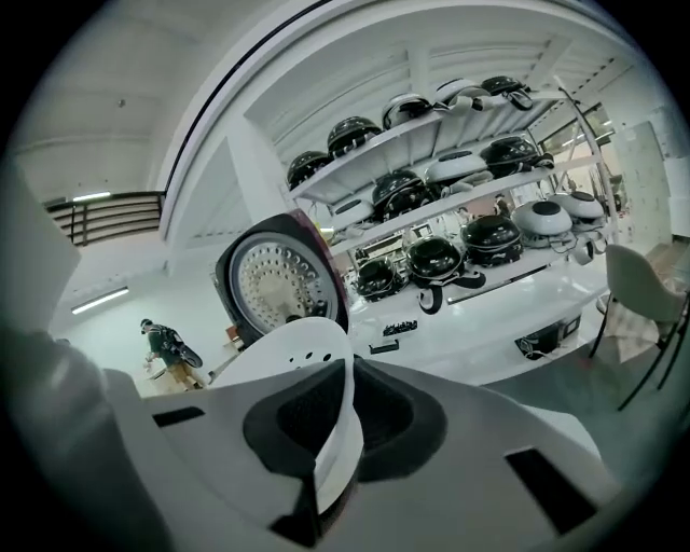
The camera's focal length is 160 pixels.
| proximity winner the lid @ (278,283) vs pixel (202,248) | lid @ (278,283) |
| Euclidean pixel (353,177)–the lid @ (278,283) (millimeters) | 1035 |
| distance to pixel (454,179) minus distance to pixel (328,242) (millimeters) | -373 |
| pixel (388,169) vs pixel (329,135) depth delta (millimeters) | 364 |
